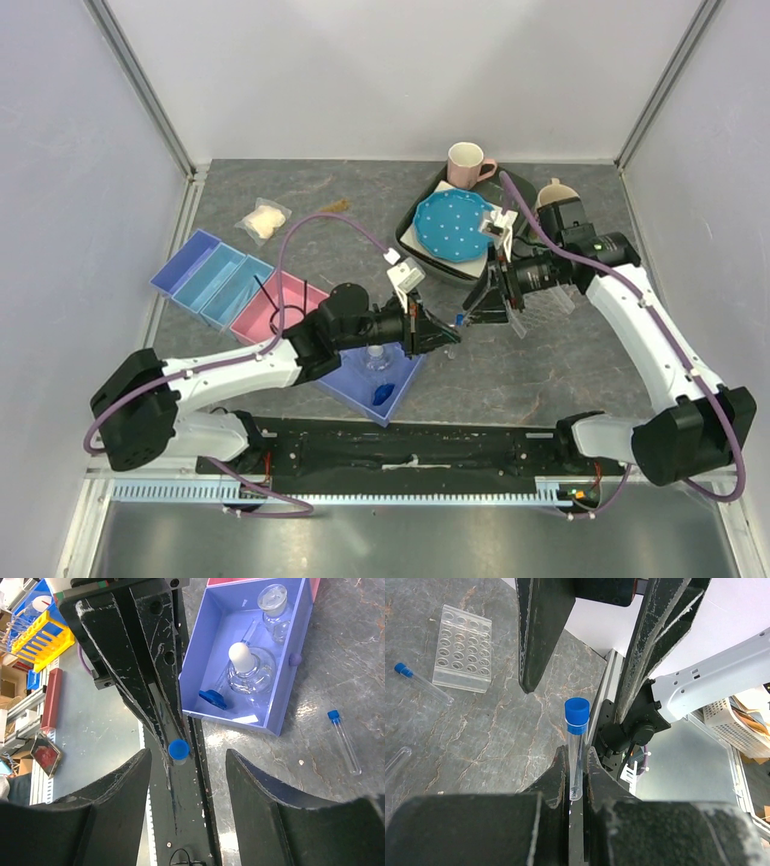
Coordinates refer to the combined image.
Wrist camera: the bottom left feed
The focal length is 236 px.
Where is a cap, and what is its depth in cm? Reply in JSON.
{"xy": [178, 749], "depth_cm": 14.9}
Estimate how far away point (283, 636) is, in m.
0.364
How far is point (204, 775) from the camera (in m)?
0.415
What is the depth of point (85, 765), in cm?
59.5
